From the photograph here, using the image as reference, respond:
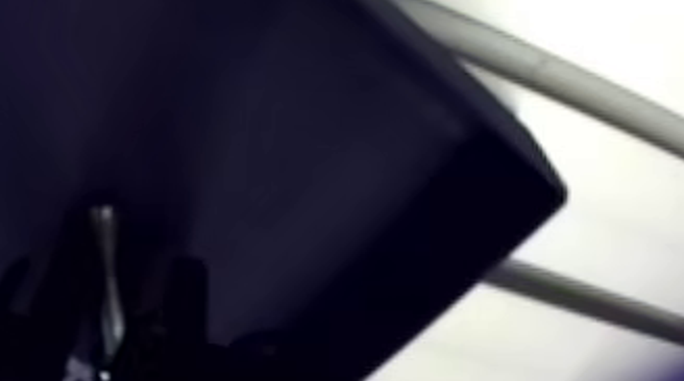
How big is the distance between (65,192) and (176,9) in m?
0.049

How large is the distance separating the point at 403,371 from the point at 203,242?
0.222 feet

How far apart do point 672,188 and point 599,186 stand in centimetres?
2.1

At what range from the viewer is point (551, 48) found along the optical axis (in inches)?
6.64

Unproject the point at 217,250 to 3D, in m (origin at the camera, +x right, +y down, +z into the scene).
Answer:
(-0.028, 0.014, 0.179)

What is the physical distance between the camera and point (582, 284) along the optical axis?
0.691 ft

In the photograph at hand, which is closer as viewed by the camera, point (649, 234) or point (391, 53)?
point (391, 53)

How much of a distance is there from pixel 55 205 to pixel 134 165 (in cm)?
2.1

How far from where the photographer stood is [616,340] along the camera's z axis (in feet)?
0.697

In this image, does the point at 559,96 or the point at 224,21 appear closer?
the point at 224,21

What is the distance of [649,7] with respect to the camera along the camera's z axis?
0.165 m

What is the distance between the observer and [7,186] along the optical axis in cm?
16.7

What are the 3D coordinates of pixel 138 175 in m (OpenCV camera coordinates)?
(-0.044, -0.003, 0.169)

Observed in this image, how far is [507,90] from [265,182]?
2.24 inches

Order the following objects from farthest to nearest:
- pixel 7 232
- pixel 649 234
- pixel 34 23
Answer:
pixel 649 234, pixel 7 232, pixel 34 23

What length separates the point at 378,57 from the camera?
0.161 m

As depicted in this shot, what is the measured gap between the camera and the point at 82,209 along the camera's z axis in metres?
0.171

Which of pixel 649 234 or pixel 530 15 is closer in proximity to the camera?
pixel 530 15

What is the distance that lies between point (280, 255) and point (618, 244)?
8.6cm

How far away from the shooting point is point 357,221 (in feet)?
0.587

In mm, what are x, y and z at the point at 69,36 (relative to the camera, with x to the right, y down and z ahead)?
(-54, -31, 153)

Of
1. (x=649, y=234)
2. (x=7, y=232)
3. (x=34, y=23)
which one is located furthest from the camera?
(x=649, y=234)

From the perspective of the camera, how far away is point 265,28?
6.15 inches
